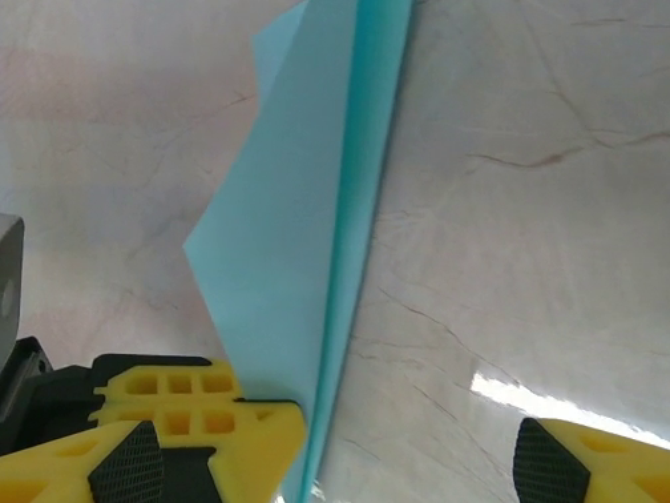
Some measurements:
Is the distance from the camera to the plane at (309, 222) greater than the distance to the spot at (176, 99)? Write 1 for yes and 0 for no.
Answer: 0
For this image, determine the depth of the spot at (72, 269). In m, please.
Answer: It's 0.360 m away.
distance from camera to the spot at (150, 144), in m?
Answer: 0.263 m.
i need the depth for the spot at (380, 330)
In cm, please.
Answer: Roughly 17.3 cm.
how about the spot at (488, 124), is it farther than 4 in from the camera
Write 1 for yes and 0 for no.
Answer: 1
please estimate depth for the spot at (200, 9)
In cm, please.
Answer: It's 22.1 cm away.
